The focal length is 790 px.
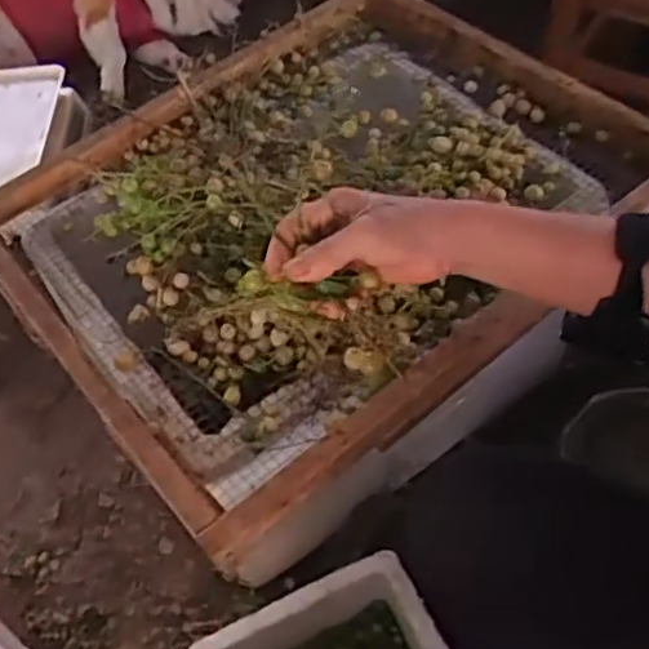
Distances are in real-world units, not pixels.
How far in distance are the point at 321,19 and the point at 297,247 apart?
506 millimetres

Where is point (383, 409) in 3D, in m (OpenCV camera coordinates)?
(0.046, 0.066, 0.623)

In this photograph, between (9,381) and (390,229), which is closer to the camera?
(390,229)

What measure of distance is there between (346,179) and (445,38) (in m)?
0.231

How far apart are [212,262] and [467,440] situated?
1.280 ft

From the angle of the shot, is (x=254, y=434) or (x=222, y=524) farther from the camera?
(x=254, y=434)

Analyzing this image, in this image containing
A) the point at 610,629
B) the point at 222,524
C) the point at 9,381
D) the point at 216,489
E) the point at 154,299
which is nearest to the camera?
the point at 610,629

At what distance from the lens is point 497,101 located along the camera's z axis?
2.775 ft

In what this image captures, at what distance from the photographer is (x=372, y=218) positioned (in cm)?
47.6

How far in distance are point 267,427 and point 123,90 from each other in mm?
980

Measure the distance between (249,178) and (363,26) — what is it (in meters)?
0.260

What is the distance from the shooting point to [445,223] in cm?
47.9

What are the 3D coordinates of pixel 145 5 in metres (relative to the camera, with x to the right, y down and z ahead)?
(-0.329, -0.584, 1.429)

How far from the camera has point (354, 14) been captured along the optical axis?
913 millimetres

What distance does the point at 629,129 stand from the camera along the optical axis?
794 mm

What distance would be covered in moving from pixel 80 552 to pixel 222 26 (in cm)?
100.7

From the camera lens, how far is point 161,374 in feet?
2.232

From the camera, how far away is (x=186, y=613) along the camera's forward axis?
0.863 meters

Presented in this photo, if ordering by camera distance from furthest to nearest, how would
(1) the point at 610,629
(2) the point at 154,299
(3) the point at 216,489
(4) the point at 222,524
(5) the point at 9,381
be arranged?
1. (5) the point at 9,381
2. (2) the point at 154,299
3. (3) the point at 216,489
4. (4) the point at 222,524
5. (1) the point at 610,629

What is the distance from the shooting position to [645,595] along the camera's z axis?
0.467m

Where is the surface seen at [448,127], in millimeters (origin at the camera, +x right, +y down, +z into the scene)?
(129, -207, 835)

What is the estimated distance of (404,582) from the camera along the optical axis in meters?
0.726

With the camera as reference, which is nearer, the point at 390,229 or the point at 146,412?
the point at 390,229
